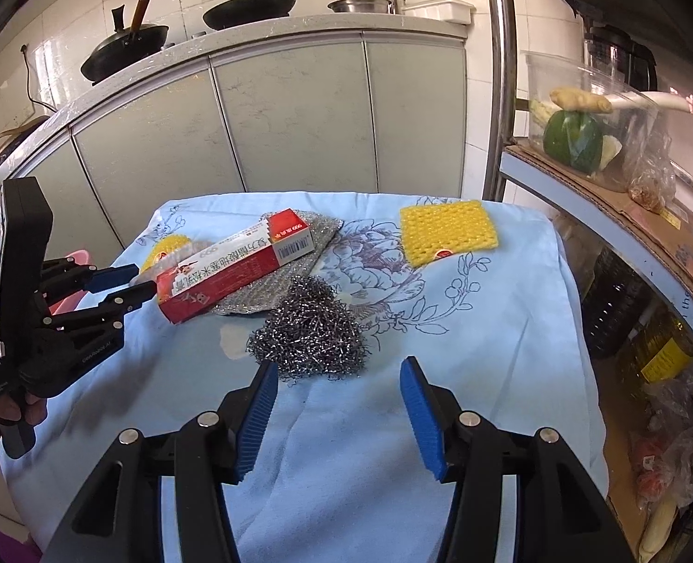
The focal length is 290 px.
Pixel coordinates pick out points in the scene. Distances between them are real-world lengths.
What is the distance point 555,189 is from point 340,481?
1.346 feet

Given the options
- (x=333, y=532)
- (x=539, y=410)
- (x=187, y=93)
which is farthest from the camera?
(x=187, y=93)

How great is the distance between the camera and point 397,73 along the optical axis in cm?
65.6

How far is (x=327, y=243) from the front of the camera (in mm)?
258

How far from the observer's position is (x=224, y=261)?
20.7 cm

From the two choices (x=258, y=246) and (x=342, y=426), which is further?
(x=258, y=246)

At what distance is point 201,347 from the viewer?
188mm

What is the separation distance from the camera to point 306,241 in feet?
0.76

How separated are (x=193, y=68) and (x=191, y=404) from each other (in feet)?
2.29

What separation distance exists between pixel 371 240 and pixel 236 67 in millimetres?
600

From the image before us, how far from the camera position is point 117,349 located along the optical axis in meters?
0.14

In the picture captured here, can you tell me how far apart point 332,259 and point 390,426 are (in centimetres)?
14.9

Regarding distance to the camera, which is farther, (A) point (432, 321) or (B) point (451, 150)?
(B) point (451, 150)

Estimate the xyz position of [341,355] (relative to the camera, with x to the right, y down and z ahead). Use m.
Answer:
(-0.002, 0.039, 0.149)

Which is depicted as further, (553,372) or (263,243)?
(263,243)

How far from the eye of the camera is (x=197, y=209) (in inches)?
13.25

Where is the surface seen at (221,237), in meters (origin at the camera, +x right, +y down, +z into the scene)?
(-0.137, -0.049, 0.291)

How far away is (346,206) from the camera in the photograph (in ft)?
0.93

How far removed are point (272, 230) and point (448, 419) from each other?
0.19m

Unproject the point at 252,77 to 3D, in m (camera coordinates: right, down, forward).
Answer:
(-0.220, -0.494, 0.533)

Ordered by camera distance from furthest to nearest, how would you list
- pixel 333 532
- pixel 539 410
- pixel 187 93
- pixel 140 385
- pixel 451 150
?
pixel 451 150
pixel 187 93
pixel 140 385
pixel 539 410
pixel 333 532

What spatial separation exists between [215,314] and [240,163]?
1.926 feet

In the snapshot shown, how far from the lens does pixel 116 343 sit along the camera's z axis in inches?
5.49
